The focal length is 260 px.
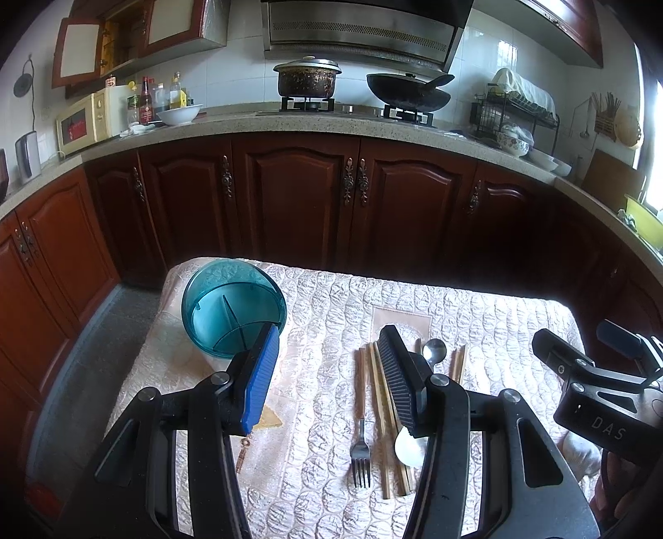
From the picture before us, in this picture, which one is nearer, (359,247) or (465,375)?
(465,375)

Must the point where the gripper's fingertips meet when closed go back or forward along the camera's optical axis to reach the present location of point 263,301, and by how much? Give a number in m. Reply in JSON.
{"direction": "forward", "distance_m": 0.181}

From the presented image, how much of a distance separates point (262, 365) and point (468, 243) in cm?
97.3

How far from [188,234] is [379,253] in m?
0.74

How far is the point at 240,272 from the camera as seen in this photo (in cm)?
31.0

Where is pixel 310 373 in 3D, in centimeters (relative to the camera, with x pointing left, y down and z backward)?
(2.4, 14.4, -34.1)

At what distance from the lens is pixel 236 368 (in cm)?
8.7

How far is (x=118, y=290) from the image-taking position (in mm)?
1058

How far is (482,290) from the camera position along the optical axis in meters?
1.00

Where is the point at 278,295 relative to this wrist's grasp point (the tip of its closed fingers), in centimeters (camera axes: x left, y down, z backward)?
(5.8, -0.6, -16.7)

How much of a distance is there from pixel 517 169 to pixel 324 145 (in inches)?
26.63

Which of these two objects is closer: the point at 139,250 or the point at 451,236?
the point at 451,236

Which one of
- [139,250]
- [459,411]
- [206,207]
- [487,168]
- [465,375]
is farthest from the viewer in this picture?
[139,250]

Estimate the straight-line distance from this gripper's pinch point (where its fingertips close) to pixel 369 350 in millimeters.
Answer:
267

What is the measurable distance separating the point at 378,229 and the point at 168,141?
2.628 feet

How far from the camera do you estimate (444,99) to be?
720 mm

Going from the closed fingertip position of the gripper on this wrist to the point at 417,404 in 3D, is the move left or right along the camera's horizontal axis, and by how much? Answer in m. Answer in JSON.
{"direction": "right", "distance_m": 0.029}

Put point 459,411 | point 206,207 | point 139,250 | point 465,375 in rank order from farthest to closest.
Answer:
point 139,250 > point 206,207 > point 465,375 > point 459,411

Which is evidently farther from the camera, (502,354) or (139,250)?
(139,250)

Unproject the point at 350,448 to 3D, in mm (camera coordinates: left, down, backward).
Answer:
(-28, 215, -255)

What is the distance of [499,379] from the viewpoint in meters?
0.32

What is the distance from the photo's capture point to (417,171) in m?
0.73

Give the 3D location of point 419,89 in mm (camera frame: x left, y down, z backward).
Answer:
(-311, -614, -662)

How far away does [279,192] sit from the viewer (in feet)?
2.61

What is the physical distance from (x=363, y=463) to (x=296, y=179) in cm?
75.1

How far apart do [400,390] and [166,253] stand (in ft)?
3.73

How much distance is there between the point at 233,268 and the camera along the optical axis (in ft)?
1.01
